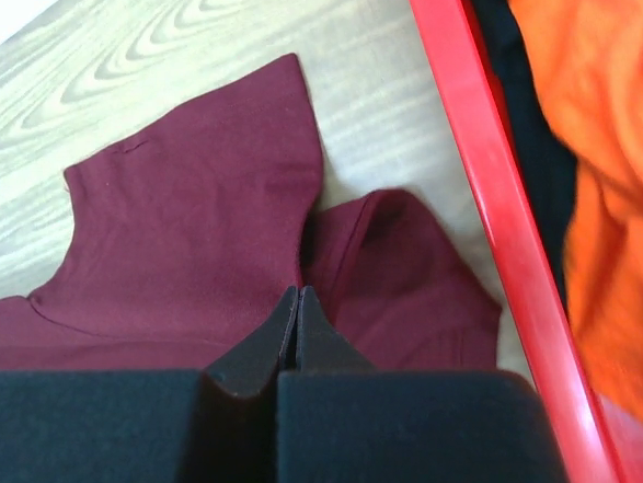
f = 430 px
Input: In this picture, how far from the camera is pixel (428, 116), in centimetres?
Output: Its depth is about 20.7 cm.
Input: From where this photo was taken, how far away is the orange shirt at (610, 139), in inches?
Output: Maybe 5.5 in.
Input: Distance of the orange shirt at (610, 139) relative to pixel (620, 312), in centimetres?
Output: Roughly 5.9 cm in a straight line.
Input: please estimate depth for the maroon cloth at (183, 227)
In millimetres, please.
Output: Depth: 263 mm.
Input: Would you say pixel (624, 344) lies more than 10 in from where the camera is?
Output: no
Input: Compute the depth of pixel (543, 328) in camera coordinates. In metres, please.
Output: Estimated at 0.125 m.
